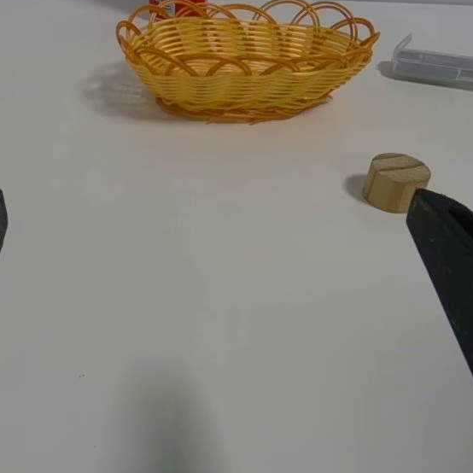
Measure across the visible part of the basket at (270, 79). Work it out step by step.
Real size ~ 16.3 cm
Opposite edges: (127, 61), (370, 59)
Size in the image = sqrt((370 - 127)**2 + (61 - 59)**2) = 243 px
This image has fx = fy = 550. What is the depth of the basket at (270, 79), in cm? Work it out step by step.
Distance from the camera = focal length * real size / size in the image = 550 * 16.3 / 243 = 36.9 cm
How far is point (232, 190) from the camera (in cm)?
31.9
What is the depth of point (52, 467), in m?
0.19
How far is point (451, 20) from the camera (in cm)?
55.9
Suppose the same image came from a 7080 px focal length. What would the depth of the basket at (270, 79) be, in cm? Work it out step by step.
Distance from the camera = focal length * real size / size in the image = 7080 * 16.3 / 243 = 474.9 cm
